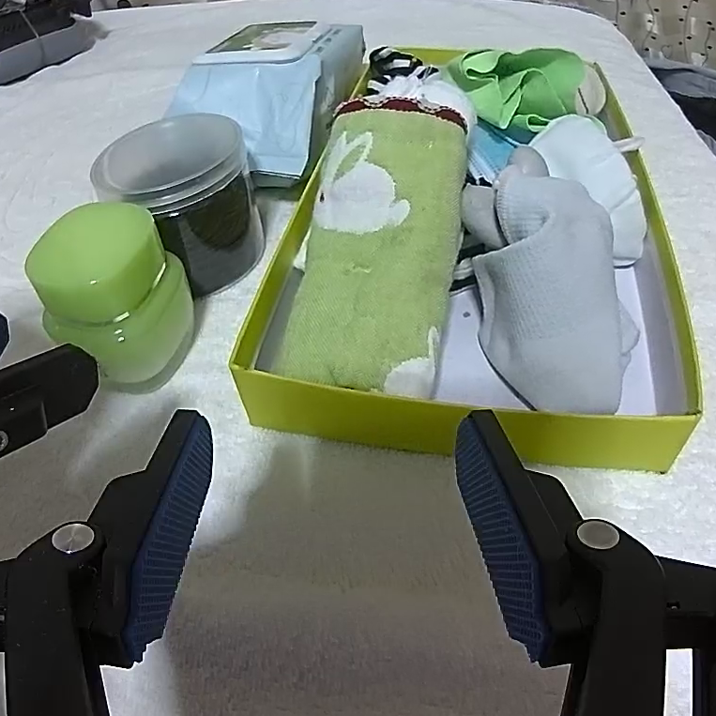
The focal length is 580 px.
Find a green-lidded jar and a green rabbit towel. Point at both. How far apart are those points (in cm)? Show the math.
Green-lidded jar: pixel (110, 290), depth ≈ 18.5 cm
Green rabbit towel: pixel (387, 219), depth ≈ 19.0 cm
Difference in the image plane ≈ 9.6 cm
Depth difference = 19.0 - 18.5 = 0.5 cm
Straight-line distance = √(difference in the image plane² + depth difference²) = √(9.6² + 0.5²) = 9.6 cm
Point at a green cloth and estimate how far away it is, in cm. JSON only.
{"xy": [527, 87], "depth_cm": 25.9}
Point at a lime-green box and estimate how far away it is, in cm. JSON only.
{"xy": [632, 443], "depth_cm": 15.6}
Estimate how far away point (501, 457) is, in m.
0.098
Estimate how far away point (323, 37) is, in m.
0.324
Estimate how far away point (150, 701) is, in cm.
12.9
